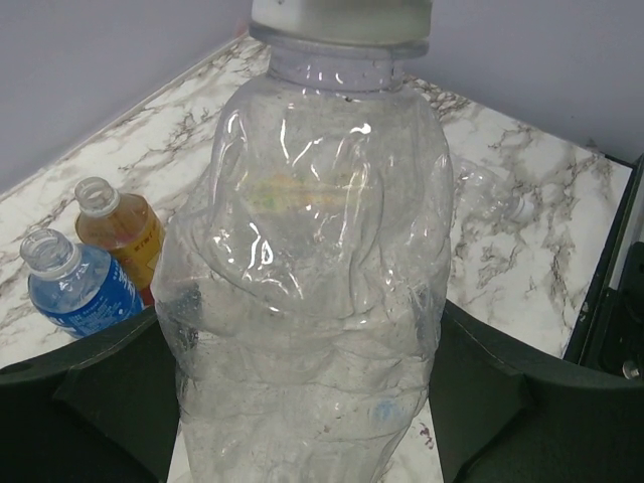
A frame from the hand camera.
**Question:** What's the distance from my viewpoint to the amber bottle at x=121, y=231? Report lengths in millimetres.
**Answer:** 341 millimetres, roughly.

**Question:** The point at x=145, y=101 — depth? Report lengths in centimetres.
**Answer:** Somewhere near 65.6 centimetres.

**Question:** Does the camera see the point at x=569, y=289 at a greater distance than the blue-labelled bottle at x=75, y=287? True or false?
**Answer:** True

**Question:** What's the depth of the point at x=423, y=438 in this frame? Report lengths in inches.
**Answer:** Approximately 15.5 inches.

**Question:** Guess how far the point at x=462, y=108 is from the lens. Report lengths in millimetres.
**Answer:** That's 670 millimetres.

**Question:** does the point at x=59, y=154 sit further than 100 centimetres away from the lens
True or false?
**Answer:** False

